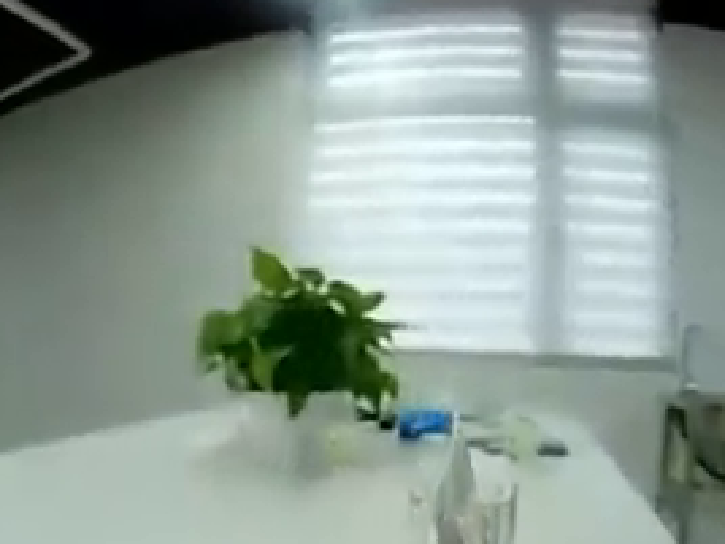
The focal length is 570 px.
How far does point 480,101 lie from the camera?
2.512m

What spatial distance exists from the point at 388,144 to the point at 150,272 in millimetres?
1289

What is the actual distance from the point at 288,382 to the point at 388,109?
1960mm

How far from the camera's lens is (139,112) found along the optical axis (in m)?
2.916

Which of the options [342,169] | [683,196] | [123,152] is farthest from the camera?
[123,152]

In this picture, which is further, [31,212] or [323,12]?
[31,212]

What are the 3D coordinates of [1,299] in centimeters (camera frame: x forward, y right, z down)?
(300.2, -219.8, 3.6)

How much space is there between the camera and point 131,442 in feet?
3.725

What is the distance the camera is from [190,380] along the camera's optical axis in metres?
2.588

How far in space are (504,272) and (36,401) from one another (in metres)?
2.579

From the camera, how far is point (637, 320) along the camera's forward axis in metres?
2.199

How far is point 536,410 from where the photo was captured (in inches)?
87.70

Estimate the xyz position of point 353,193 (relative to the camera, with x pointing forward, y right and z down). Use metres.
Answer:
(2.577, -0.046, -0.355)

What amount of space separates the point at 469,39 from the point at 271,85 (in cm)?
96.3

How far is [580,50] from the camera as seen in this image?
2.442m

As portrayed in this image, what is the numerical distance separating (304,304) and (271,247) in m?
1.666

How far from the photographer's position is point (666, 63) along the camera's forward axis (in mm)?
2298

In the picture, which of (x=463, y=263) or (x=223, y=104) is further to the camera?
(x=223, y=104)

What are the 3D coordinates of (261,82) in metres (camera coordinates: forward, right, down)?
(2.754, -0.517, -0.963)

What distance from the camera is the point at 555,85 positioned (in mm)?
2443

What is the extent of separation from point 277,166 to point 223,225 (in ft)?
1.218

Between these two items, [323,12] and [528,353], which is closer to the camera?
[528,353]

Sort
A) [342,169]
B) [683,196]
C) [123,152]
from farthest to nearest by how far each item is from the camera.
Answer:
[123,152] > [342,169] > [683,196]
